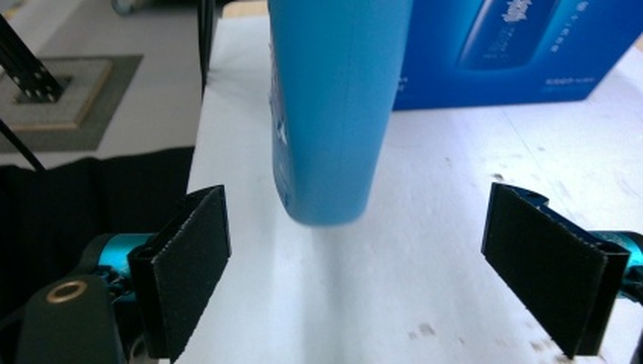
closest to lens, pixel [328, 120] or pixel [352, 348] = Pixel [328, 120].
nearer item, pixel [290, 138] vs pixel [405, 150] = Pixel [290, 138].
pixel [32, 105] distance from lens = 1264 mm.
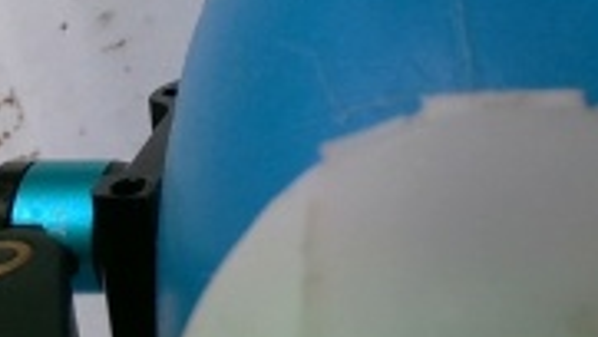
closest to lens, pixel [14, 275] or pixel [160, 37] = Pixel [14, 275].
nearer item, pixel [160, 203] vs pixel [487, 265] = Pixel [487, 265].
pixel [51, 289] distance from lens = 85 mm.
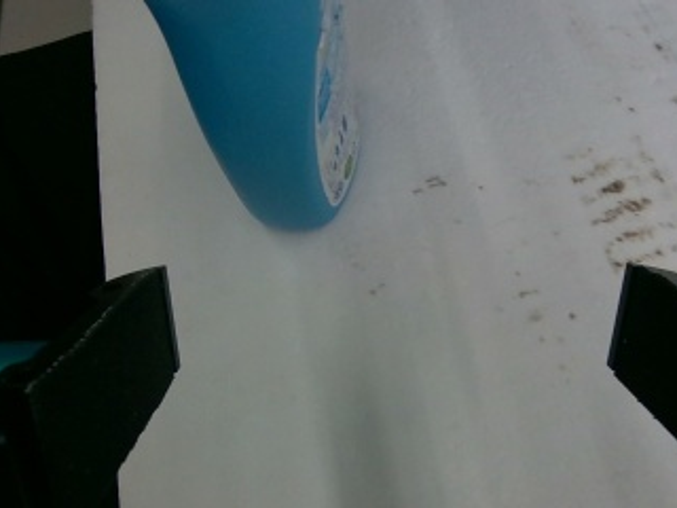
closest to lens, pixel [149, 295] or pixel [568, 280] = Pixel [149, 295].
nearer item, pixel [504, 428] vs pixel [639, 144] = Pixel [504, 428].
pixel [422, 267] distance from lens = 204 mm.
